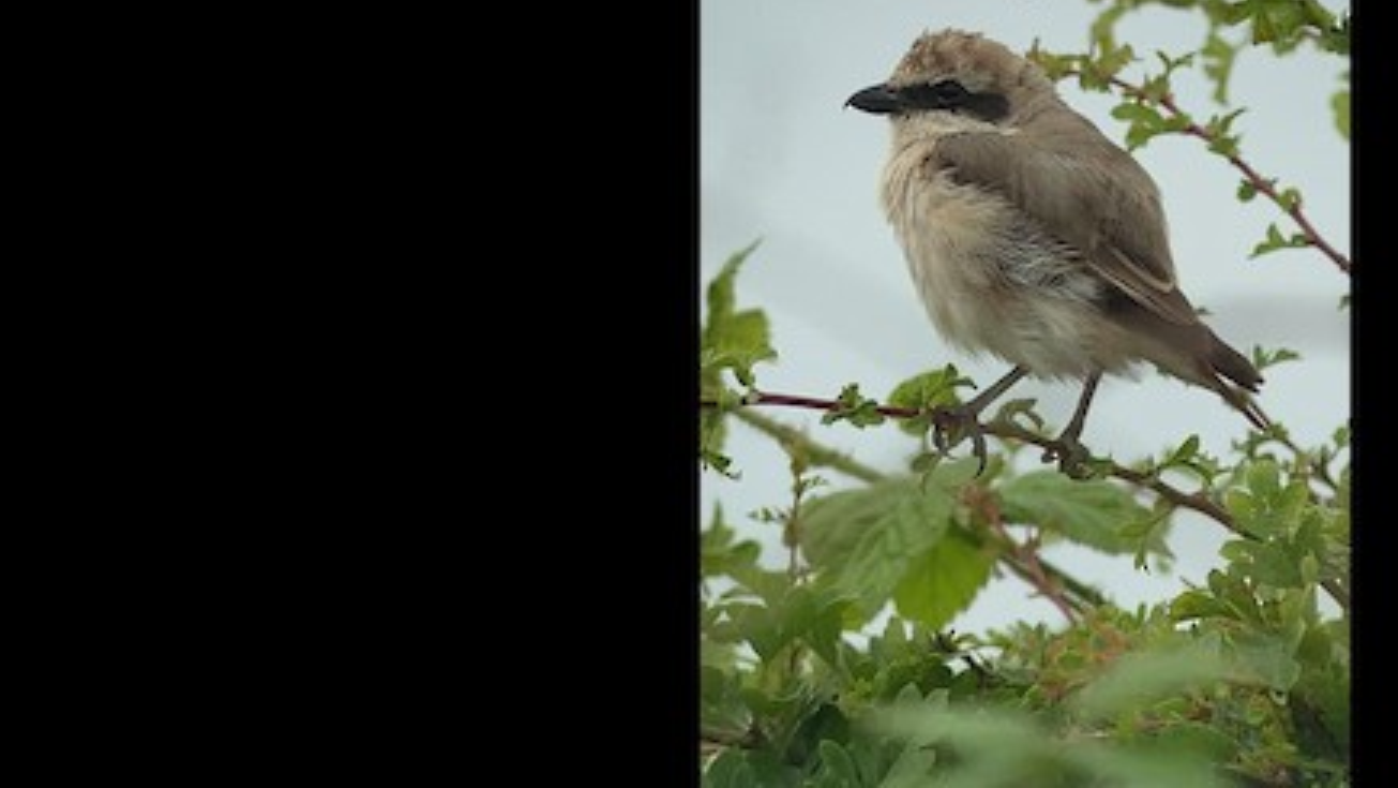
I want to know how far the bird at pixel (1033, 236) is from the camera. [millimetres] A rough figure will do.
About 1143mm.
Q: distance between point (1103, 255) and the bird at pixel (1033, 236) in millimetres? A rough figure will do.
Approximately 21mm.
Please tell me the depth of point (699, 374) as seen from the camera. [millimetres] A rough figure will do.
Roughly 1120mm from the viewpoint.
